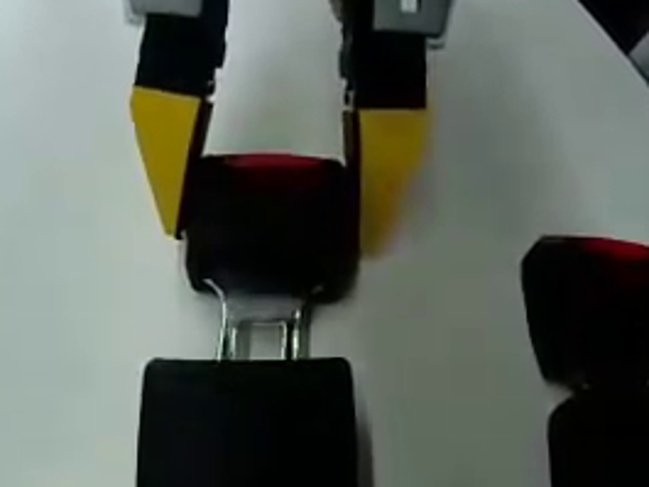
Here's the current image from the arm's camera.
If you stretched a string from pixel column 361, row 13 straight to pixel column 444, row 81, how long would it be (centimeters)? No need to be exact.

Pixel column 444, row 81 lies at a distance from pixel column 361, row 13 of about 11 cm.

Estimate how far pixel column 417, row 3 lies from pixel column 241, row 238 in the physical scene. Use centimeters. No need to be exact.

Taking depth into account, pixel column 241, row 238 and pixel column 417, row 3 are 9 cm apart.

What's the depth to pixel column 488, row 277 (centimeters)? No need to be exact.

Looking through the camera, pixel column 488, row 277 is about 18 cm away.

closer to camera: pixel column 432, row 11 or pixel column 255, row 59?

Pixel column 432, row 11 and pixel column 255, row 59 differ in depth, and the closer of them is pixel column 432, row 11.

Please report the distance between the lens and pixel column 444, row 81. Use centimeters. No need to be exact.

The distance from the camera to pixel column 444, row 81 is 25 cm.

